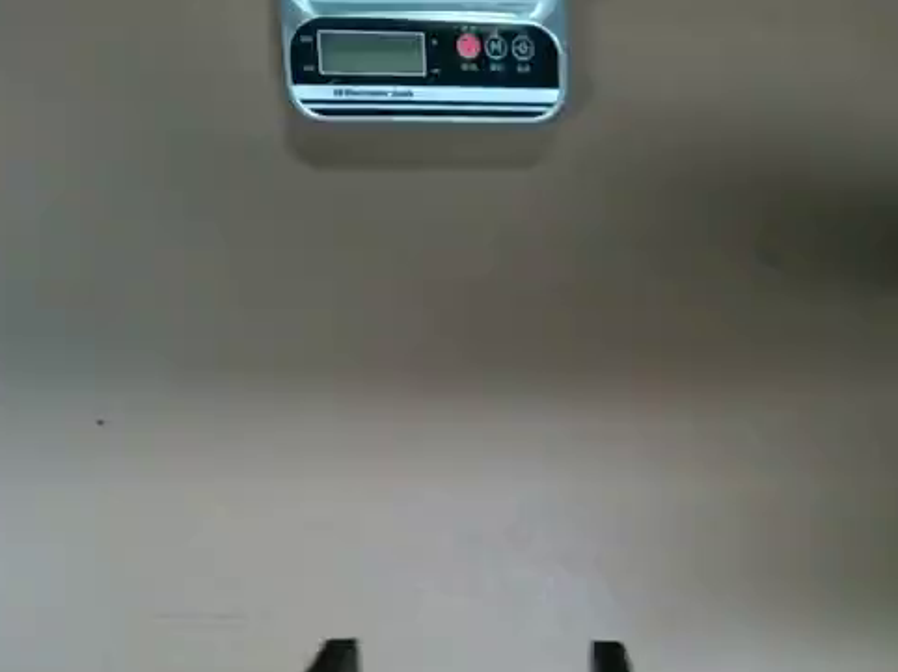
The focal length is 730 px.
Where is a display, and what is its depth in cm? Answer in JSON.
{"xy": [394, 54], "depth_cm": 37.4}
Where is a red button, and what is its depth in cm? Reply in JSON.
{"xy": [468, 45], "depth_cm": 37.9}
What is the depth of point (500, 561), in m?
0.437
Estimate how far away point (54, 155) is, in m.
0.374
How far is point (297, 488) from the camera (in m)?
0.414
